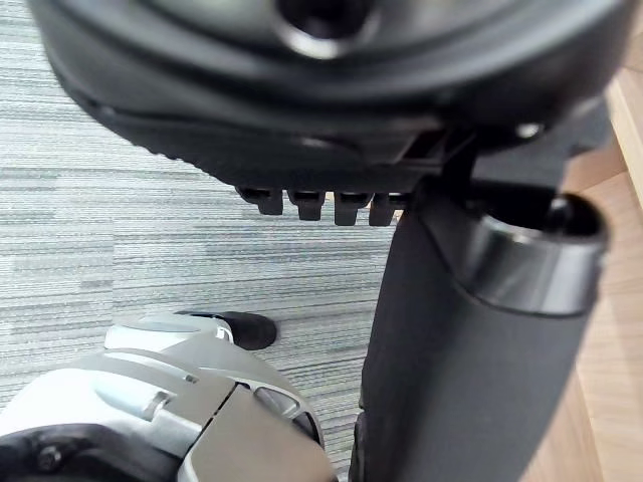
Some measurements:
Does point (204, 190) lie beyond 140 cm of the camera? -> No
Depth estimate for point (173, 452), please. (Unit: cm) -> Around 7.7 cm
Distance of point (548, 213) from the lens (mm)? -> Around 47 mm
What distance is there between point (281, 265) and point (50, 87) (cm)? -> Around 56.0 cm
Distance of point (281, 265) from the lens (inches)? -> Around 24.1 in
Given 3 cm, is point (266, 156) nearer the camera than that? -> No
